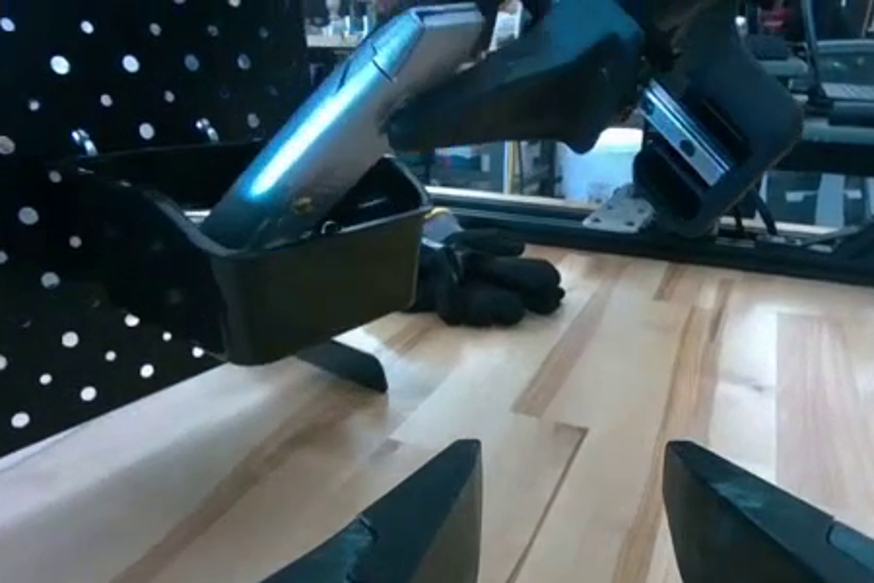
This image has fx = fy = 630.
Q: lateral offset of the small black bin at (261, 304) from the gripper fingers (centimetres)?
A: 9.3 cm to the left
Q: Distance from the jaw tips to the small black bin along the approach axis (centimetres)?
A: ~9.8 cm
